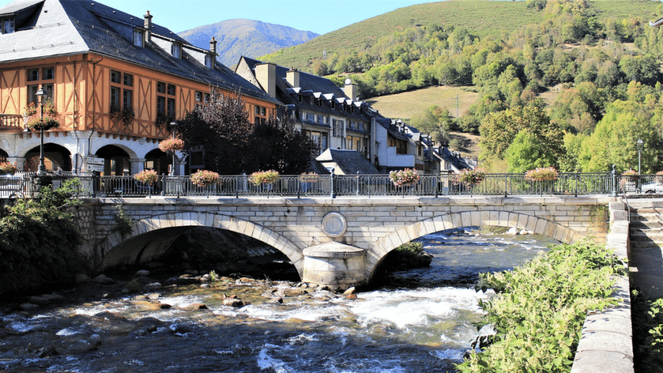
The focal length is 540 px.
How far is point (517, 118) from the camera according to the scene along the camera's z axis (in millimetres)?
51781

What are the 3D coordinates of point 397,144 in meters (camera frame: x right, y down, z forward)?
(6.80, -4.28, 55.12)

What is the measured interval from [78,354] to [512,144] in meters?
42.7

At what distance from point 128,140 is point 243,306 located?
1340 cm

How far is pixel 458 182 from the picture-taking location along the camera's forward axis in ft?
52.0

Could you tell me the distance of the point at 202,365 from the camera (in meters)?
10.6

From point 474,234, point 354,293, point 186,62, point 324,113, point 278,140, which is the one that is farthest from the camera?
point 324,113

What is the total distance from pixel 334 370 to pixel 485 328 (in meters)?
4.08

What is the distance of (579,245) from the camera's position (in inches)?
324

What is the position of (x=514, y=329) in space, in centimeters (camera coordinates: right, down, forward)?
(189, 149, 557)

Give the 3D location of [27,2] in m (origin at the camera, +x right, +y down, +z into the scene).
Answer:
(-14.92, -9.01, 26.39)

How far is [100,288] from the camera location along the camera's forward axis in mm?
16438

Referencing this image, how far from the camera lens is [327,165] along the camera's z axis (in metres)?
30.8

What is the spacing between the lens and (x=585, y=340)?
449 centimetres

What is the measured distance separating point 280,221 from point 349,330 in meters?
5.32

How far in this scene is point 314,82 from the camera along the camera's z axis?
49875mm

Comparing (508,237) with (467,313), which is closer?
(467,313)

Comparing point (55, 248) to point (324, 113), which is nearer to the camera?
point (55, 248)

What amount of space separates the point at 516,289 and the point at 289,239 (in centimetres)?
1108

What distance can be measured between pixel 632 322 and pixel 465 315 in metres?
8.44

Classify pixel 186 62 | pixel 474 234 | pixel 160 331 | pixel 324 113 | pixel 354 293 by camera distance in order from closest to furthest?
pixel 160 331, pixel 354 293, pixel 186 62, pixel 474 234, pixel 324 113

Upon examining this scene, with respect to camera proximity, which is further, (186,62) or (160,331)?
(186,62)

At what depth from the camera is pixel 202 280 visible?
18.2 m
